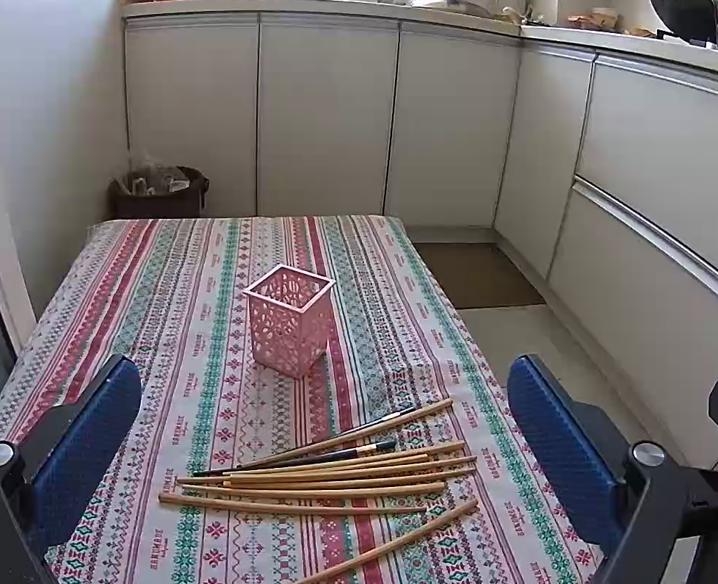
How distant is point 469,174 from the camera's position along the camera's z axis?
139.8 centimetres

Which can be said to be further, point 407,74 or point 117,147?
point 407,74

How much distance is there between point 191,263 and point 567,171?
3.055 ft

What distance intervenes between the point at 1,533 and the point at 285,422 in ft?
1.39

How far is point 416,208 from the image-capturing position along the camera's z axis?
1.44 m

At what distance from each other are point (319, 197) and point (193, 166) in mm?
397

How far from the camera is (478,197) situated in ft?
4.75

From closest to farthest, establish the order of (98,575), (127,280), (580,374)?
(98,575) → (127,280) → (580,374)

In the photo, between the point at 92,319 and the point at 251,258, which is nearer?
the point at 92,319

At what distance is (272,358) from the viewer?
51.3 centimetres

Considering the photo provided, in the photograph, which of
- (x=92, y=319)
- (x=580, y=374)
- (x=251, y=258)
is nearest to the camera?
(x=92, y=319)

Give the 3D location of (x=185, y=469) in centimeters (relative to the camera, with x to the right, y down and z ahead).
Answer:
(-15.9, 17.2, 38.2)

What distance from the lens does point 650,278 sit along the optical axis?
2.618ft

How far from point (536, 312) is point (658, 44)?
0.79m

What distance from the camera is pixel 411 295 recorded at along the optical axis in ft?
2.26

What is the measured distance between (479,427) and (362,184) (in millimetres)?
1021

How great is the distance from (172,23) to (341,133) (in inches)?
23.21

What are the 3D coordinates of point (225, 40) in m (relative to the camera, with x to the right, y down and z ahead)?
(-0.361, -0.680, 1.056)

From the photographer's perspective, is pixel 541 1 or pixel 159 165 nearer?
pixel 159 165

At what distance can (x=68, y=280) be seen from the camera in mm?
596

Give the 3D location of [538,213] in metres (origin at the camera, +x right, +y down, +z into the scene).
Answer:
(0.523, -0.215, 1.229)

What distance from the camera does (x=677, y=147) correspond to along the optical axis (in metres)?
0.68

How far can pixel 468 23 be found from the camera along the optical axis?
112.4cm
